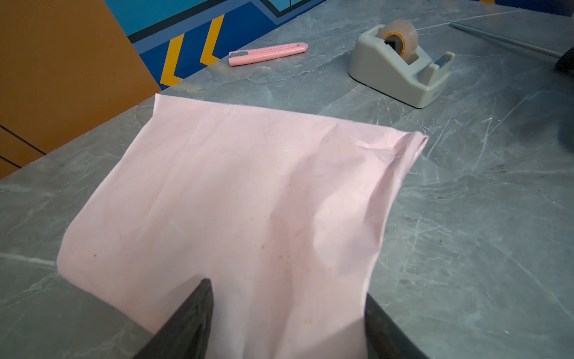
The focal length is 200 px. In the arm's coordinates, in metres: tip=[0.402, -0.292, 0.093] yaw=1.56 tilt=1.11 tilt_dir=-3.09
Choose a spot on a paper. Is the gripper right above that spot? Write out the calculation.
Paper: at (248, 197)
Going straight down, the gripper lands at: (278, 292)
Error right in the picture ≈ -0.019 m
Error up in the picture ≈ 0.048 m
Picture right, in the arm's axes = (cos(yaw), sin(yaw)) = (cos(1.56), sin(1.56)) = (0.011, 1.000)
Picture up, in the arm's axes = (-sin(yaw), cos(yaw)) = (-1.000, 0.011)
Move = error right * picture right + error up * picture up = -0.019 * (0.011, 1.000) + 0.048 * (-1.000, 0.011) = (-0.048, -0.018) m
Target = tip + move = (0.402, -0.292) + (-0.048, -0.018) = (0.354, -0.310) m
Distance to move = sqrt((-0.048)^2 + (-0.018)^2) = 0.051 m
Lined up (within 0.02 m)? 0.051 >= 0.02, so no
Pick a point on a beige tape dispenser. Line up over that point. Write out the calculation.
Beige tape dispenser: at (391, 65)
Going straight down, the gripper lands at: (278, 292)
Error right in the picture ≈ 0.137 m
Error up in the picture ≈ 0.232 m
Picture right, in the arm's axes = (cos(yaw), sin(yaw)) = (cos(1.56), sin(1.56)) = (0.011, 1.000)
Picture up, in the arm's axes = (-sin(yaw), cos(yaw)) = (-1.000, 0.011)
Move = error right * picture right + error up * picture up = 0.137 * (0.011, 1.000) + 0.232 * (-1.000, 0.011) = (-0.230, 0.140) m
Target = tip + move = (0.402, -0.292) + (-0.230, 0.140) = (0.172, -0.152) m
Distance to move = sqrt((-0.230)^2 + 0.140^2) = 0.269 m
Lined up before moving (within 0.02 m)? 0.269 >= 0.02, so no
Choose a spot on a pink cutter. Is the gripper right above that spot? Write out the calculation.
Pink cutter: at (244, 56)
Going straight down, the gripper lands at: (278, 292)
Error right in the picture ≈ -0.066 m
Error up in the picture ≈ 0.353 m
Picture right, in the arm's axes = (cos(yaw), sin(yaw)) = (cos(1.56), sin(1.56)) = (0.011, 1.000)
Picture up, in the arm's axes = (-sin(yaw), cos(yaw)) = (-1.000, 0.011)
Move = error right * picture right + error up * picture up = -0.066 * (0.011, 1.000) + 0.353 * (-1.000, 0.011) = (-0.354, -0.062) m
Target = tip + move = (0.402, -0.292) + (-0.354, -0.062) = (0.048, -0.354) m
Distance to move = sqrt((-0.354)^2 + (-0.062)^2) = 0.359 m
Lined up (within 0.02 m)? 0.359 >= 0.02, so no
